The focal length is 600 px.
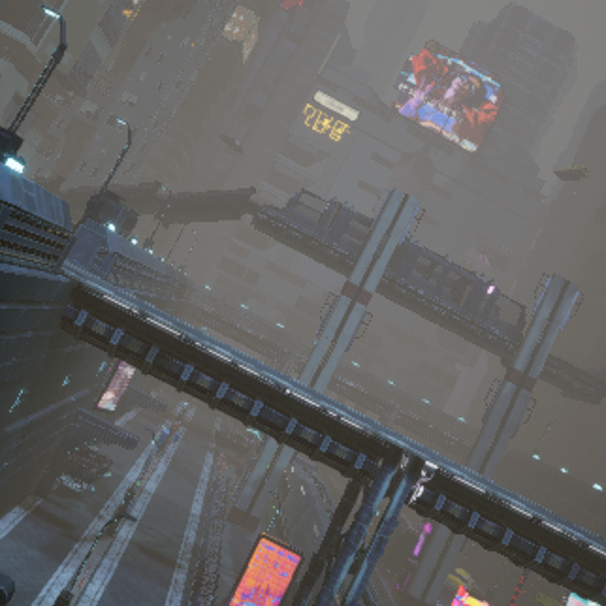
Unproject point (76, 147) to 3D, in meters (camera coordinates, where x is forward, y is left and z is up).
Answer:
(69.44, 26.77, 18.49)

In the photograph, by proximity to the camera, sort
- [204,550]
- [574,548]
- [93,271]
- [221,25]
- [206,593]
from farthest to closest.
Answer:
[221,25] > [204,550] > [206,593] > [93,271] > [574,548]

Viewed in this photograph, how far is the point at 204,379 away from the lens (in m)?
20.8

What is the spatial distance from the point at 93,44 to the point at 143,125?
50.6 feet

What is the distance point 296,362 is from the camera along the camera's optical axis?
71.3 metres

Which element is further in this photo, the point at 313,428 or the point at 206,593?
the point at 206,593

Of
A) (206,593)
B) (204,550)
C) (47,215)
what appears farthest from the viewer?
(204,550)

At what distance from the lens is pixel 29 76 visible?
1939 inches

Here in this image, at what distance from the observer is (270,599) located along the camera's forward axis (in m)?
35.4

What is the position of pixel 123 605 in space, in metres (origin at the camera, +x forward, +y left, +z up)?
(27.24, 7.85, -12.99)

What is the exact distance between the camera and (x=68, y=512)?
3278 centimetres

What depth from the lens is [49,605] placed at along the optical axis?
80.8 ft

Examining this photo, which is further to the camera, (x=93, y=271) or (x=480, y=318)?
(x=480, y=318)

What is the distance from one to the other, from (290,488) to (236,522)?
5.16 metres

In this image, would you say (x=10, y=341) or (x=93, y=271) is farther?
(x=93, y=271)

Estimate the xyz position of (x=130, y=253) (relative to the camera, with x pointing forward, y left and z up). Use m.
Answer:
(28.88, 8.34, 2.51)

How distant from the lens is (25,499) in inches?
1248

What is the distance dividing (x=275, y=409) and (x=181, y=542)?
62.4 ft

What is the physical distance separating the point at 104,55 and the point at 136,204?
60.6 ft

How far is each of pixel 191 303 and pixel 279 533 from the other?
91.0ft

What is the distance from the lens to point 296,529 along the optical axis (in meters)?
39.8

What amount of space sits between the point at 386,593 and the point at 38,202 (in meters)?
41.5

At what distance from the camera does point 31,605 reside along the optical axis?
23977mm
